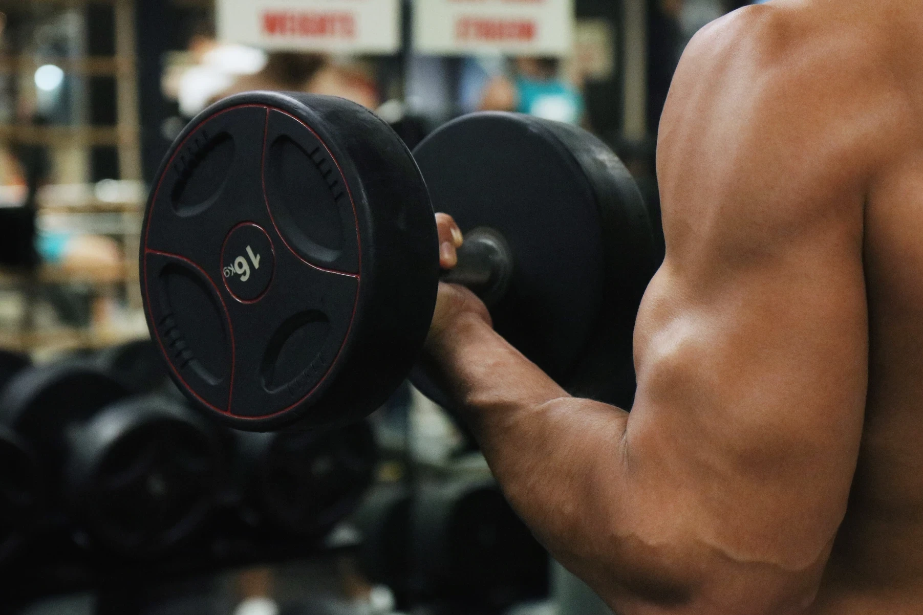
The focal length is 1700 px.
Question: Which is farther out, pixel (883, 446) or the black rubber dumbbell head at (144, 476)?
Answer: the black rubber dumbbell head at (144, 476)

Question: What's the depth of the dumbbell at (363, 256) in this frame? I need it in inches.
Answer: 34.4 inches

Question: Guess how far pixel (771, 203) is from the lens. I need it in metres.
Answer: 0.796 metres

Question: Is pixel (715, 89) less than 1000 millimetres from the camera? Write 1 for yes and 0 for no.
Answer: 1

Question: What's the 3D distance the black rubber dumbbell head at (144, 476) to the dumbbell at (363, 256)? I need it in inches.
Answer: 37.9 inches

